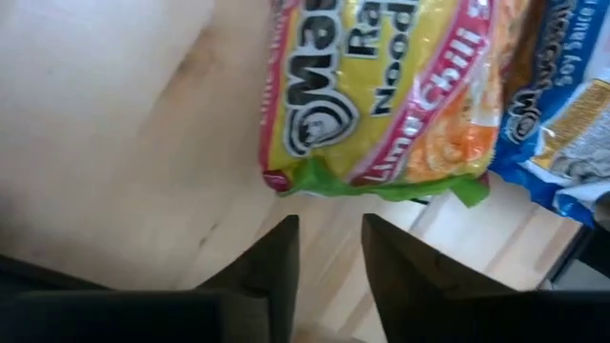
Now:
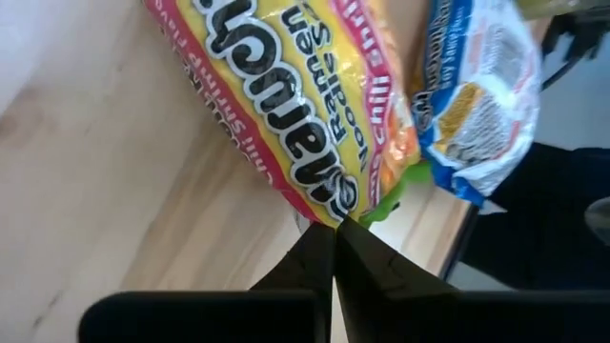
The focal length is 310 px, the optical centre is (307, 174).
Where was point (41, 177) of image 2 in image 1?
[210, 115]
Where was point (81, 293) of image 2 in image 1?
[233, 224]
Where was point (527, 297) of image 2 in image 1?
on the gripper
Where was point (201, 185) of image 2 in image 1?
hidden
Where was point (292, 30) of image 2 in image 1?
out of view
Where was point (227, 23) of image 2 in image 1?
out of view
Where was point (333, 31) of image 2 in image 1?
out of view
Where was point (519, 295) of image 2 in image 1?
on the gripper
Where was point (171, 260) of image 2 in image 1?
[305, 204]
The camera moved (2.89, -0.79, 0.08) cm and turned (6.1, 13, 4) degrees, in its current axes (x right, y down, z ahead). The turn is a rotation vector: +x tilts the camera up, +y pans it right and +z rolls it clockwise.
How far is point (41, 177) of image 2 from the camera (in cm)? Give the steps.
Match in image 1: (210, 115)
Lens distortion: small
Corrected for the turn = (210, 115) rotated by (-6.1, -13, -4) degrees = (124, 154)
Parallax in x = 124 − 41 = 83 px
Pixels from centre = 124 − 307 = -183 px
Depth = (focal length × move right − pixels from centre × move ahead) / parallax = (310 × 2.89 − (-183) × 0.08) / 83 = (895.9 − (-14.64)) / 83 = 910.54 / 83 = 11.0 cm
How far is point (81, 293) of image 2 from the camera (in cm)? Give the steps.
Match in image 1: (233, 224)
Lens distortion: small
Corrected for the turn = (233, 224) rotated by (-6.1, -13, -4) degrees = (155, 273)
Parallax in x = 155 − 81 = 74 px
Pixels from centre = 155 − 307 = -152 px
Depth = (focal length × move right − pixels from centre × move ahead) / parallax = (310 × 2.89 − (-152) × 0.08) / 74 = (895.9 − (-12.16)) / 74 = 908.06 / 74 = 12.3 cm
